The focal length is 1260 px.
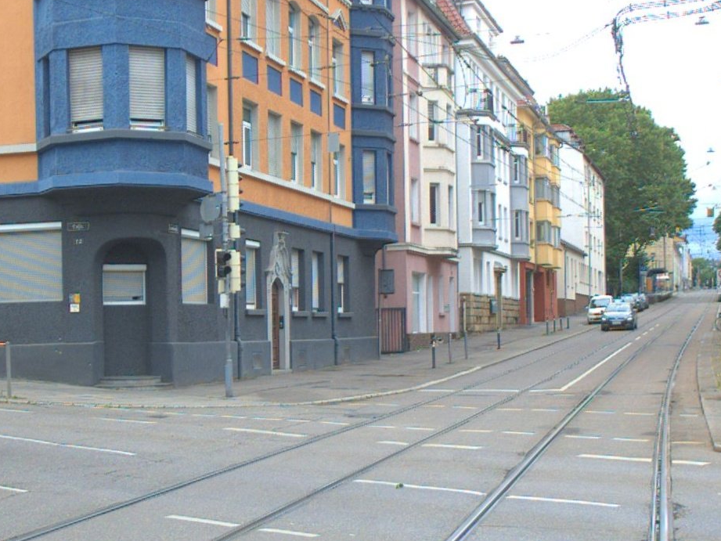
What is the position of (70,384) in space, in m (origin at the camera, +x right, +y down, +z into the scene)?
(-6.40, 2.39, 27.42)

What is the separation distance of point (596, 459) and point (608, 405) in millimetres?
8565

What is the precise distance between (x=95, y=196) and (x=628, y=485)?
17.5 m

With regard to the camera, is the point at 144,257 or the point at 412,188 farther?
the point at 412,188

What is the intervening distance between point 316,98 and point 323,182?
8.28 ft

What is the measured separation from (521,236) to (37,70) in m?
51.4

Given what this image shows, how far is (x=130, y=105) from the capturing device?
2692 centimetres

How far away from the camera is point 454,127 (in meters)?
61.0

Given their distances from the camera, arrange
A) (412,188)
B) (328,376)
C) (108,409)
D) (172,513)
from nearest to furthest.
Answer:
(172,513), (108,409), (328,376), (412,188)

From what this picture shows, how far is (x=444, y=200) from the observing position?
2167 inches

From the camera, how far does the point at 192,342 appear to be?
29494 mm

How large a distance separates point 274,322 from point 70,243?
30.1 ft

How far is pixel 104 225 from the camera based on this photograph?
91.2ft

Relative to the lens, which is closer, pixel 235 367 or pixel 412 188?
pixel 235 367

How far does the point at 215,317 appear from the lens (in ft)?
102

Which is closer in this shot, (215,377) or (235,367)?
(235,367)

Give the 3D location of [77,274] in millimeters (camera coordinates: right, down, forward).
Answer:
(-6309, 65, 27815)

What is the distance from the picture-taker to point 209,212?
27.8 meters

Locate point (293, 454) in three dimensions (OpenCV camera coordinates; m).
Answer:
(-0.81, 2.12, 15.28)

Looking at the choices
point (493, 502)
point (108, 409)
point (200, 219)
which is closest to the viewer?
point (493, 502)

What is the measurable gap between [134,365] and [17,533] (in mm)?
19541

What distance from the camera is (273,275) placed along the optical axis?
117 feet

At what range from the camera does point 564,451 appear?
15.5m
